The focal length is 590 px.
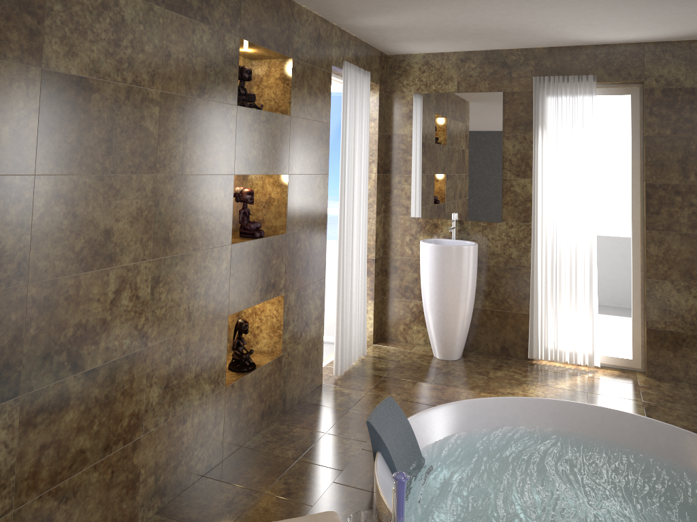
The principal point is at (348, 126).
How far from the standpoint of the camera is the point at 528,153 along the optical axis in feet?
15.6

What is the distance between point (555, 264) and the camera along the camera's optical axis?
4617 mm

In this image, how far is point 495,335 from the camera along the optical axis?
476 cm

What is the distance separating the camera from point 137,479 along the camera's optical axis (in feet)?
7.82

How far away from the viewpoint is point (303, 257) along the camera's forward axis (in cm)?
376

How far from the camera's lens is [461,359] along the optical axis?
15.1 feet

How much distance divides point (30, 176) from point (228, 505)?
1.69 meters

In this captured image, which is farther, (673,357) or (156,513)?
(673,357)

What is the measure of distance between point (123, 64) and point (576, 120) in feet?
11.6

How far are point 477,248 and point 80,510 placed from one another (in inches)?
128

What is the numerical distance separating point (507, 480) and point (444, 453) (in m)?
0.34

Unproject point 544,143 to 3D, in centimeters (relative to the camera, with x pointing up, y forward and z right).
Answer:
(-14, 472, 157)

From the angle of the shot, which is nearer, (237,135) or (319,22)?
(237,135)

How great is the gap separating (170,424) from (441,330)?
2488 millimetres

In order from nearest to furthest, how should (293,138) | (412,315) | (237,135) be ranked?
(237,135)
(293,138)
(412,315)

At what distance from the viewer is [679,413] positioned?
368cm

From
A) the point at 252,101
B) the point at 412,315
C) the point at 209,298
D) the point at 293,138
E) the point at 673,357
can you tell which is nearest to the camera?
the point at 209,298

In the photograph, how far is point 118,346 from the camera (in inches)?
90.2

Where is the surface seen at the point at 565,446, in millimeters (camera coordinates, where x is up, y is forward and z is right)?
(-1640, 3001, 1106)

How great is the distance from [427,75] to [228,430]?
3.21 meters

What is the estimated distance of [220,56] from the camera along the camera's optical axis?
2.92 metres

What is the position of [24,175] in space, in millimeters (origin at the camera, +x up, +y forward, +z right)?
(-162, 1914, -1053)

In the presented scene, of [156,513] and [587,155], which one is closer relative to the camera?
[156,513]
